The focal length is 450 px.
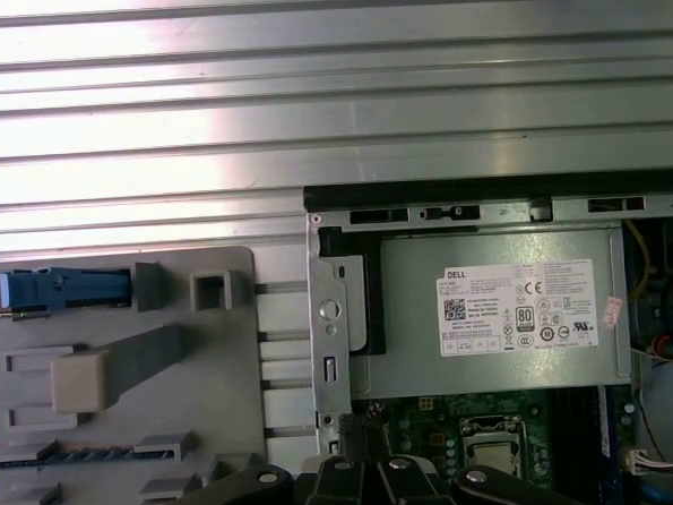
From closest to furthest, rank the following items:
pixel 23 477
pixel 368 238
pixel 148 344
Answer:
pixel 368 238 < pixel 148 344 < pixel 23 477

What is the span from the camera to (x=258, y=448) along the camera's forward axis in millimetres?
360

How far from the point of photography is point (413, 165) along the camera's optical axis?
1.237 feet

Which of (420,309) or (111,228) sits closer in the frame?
(420,309)

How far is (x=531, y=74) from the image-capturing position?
0.381 m

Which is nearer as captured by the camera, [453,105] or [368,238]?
[368,238]

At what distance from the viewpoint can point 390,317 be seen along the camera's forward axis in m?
0.213

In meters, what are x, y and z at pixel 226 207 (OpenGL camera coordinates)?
(-0.092, 0.037, -0.374)

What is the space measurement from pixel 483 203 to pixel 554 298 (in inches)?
2.32

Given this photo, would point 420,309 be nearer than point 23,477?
Yes

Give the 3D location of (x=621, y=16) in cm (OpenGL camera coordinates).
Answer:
(24.4, 20.2, -38.2)

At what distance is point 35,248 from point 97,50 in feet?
0.576

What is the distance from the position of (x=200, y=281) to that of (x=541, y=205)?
23.7cm

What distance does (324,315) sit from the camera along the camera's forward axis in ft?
0.659

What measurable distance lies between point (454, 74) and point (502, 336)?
0.835ft

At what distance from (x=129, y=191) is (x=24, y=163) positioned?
93 millimetres

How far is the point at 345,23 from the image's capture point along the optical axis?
380mm

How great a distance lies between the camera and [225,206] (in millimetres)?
374

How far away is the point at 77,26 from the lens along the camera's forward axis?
1.240 feet

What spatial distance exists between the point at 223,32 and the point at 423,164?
0.204m

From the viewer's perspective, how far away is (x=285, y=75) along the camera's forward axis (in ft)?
1.243

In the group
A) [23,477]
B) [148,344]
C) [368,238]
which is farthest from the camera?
[23,477]

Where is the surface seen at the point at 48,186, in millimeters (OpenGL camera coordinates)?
(-243, 56, -374)
